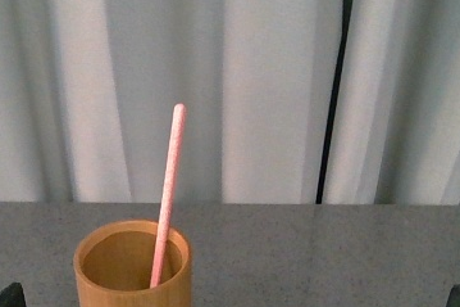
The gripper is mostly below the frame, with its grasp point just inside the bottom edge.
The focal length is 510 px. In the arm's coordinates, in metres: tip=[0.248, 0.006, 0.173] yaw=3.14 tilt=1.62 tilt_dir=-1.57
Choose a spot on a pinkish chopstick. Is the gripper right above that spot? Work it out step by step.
Pinkish chopstick: pixel (169, 189)
Spot straight below the gripper: below the image
Gap right in the image ≈ -0.021 m
Gap up in the image ≈ 0.247 m
Image right, in the arm's axes = (cos(yaw), sin(yaw)) = (cos(3.14), sin(3.14)) = (-1.000, 0.002)
Image up, in the arm's axes = (-sin(yaw), cos(yaw)) = (-0.002, -1.000)
Move = gap right · image right + gap up · image up = -0.021 · (-1.000, 0.002) + 0.247 · (-0.002, -1.000) = (0.021, -0.247) m
Goal = tip + move = (0.248, 0.006) + (0.021, -0.247) = (0.269, -0.241) m
Length of the move = √(0.021² + (-0.247)²) = 0.248 m
Lined up (within 0.02 m)? 0.248 ≥ 0.02, so no
